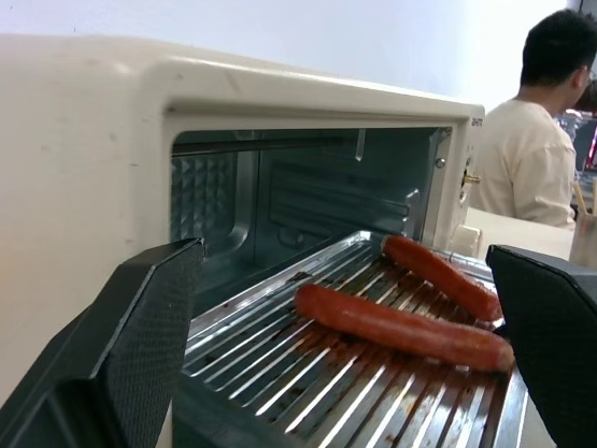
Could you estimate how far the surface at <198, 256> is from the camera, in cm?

10.7

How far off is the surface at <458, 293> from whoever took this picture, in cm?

29.1

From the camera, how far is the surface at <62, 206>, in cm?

11.2

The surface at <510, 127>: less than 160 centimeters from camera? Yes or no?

yes

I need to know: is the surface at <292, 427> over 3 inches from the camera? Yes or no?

yes

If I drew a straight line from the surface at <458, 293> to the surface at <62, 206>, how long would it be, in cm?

25.5

